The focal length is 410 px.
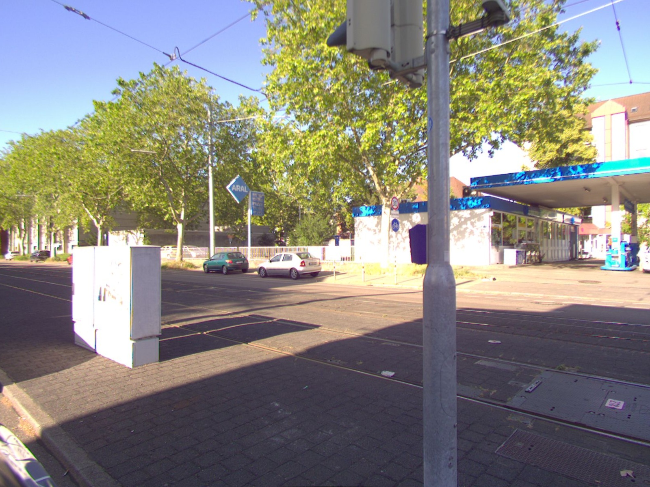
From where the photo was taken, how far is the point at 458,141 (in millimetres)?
1907

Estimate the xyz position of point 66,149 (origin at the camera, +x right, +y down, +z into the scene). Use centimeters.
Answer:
(-2715, -956, 4295)

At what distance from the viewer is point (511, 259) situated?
23345mm

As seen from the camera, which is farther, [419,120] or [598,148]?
[598,148]

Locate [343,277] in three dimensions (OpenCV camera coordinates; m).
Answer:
(0.98, 1.75, 21.40)

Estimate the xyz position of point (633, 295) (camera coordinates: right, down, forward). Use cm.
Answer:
(950, 155, 1233)

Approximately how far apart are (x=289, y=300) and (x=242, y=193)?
21500 millimetres

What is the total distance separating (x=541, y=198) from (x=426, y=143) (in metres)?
29.3

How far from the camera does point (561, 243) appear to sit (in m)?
35.4

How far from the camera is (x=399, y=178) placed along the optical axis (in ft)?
66.7

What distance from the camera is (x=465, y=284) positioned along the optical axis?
54.2 feet

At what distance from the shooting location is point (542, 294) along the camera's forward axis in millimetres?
13542

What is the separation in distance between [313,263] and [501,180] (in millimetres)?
11152

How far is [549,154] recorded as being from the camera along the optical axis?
159 ft

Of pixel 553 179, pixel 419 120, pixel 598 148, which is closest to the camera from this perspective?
pixel 419 120

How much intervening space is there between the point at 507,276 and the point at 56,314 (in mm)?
17155

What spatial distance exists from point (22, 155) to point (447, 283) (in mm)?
53428

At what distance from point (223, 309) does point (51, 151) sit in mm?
44046

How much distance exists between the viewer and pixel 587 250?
4924 centimetres

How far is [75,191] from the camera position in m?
44.6

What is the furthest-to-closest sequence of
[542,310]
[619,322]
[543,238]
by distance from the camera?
[543,238] > [542,310] > [619,322]

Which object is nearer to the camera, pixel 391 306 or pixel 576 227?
pixel 391 306

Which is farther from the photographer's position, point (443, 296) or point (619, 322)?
point (443, 296)
